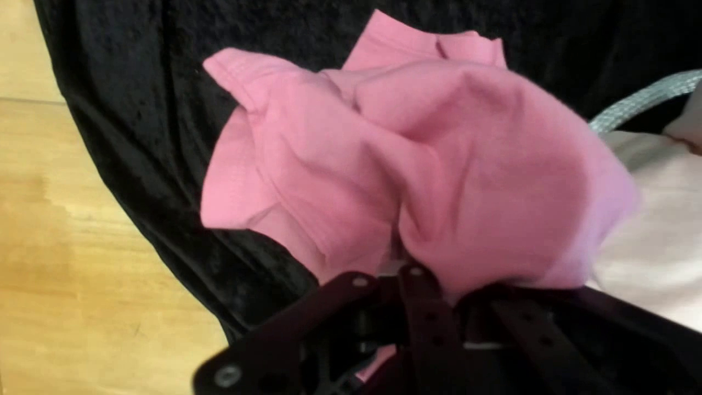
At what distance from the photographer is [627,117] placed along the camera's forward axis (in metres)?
0.26

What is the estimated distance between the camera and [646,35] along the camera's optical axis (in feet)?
0.85

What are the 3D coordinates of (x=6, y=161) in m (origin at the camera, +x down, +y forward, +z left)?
(-0.028, 0.297, 0.255)

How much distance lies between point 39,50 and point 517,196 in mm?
328

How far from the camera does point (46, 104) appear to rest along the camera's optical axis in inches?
11.30

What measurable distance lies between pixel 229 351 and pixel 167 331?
267 millimetres

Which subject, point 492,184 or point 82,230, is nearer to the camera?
point 492,184

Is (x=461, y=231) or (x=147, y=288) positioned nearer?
(x=461, y=231)

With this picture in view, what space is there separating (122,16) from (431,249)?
0.26 meters

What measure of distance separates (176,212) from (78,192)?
0.08 metres

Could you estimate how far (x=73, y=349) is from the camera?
326mm

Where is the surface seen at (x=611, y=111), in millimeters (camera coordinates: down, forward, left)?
(-57, 262, -168)

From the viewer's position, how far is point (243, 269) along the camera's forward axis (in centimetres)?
29.8

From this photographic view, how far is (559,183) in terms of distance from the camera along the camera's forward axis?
0.11 m

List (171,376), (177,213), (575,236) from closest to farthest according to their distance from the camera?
(575,236) → (177,213) → (171,376)

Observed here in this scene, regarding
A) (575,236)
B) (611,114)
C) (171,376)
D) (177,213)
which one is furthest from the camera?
(171,376)

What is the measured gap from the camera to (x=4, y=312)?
1.053 ft

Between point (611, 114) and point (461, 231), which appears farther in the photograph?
point (611, 114)

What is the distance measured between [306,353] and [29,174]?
0.31 meters

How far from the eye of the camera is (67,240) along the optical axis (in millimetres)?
307

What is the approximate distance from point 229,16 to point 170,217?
148 millimetres

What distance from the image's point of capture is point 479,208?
0.402 ft

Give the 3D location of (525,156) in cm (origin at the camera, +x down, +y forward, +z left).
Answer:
(-1.3, 11.8, -5.0)
